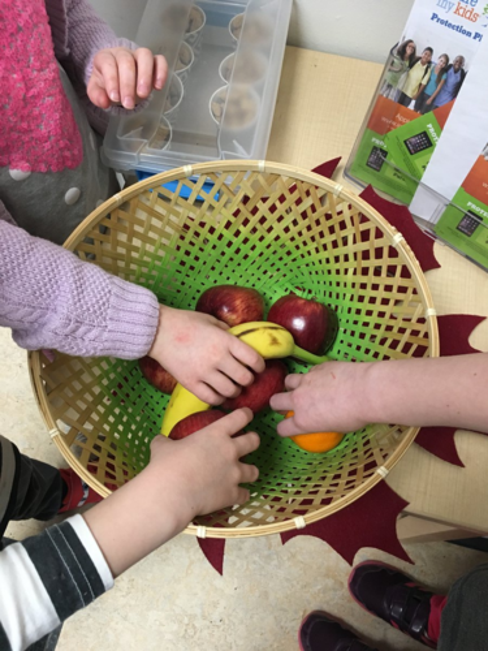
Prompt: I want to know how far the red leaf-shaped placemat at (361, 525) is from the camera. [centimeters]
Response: It's about 71.0 centimeters away.

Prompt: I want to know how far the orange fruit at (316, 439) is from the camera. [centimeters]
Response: It's about 70.4 centimeters away.

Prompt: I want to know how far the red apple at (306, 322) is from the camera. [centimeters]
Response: It's about 75.3 centimeters away.

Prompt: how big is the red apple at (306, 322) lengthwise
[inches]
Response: I'd say 3.1 inches.

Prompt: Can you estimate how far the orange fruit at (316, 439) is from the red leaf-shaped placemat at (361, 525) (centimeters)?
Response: About 10.5 centimeters apart.

